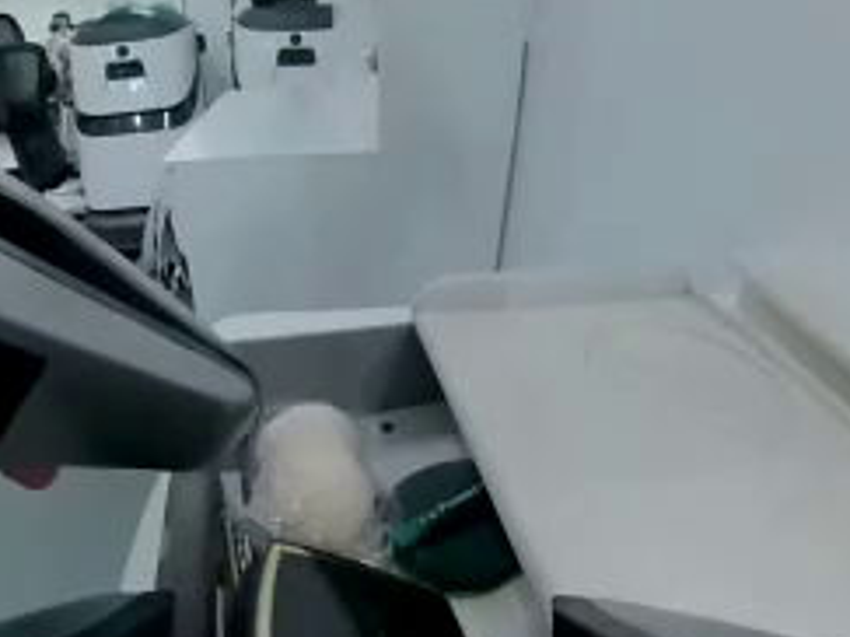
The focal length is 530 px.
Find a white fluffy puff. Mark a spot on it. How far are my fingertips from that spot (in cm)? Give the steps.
Where the fingertips would meet: pixel (320, 583), depth ≈ 10.7 cm
White fluffy puff: pixel (309, 470), depth ≈ 17.7 cm
Ahead = object depth - fingertip depth = 17.7 - 10.7 = 7.0 cm
Right of the fingertips ≈ -0.8 cm
Down from the fingertips ≈ -0.6 cm
Total distance = sqrt(ahead^2 + right^2 + down^2) = sqrt(7.0^2 + (-0.8)^2 + (-0.6)^2) = 7.1 cm
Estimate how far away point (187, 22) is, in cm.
192.0
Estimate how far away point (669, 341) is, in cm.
19.0
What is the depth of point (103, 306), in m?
0.102
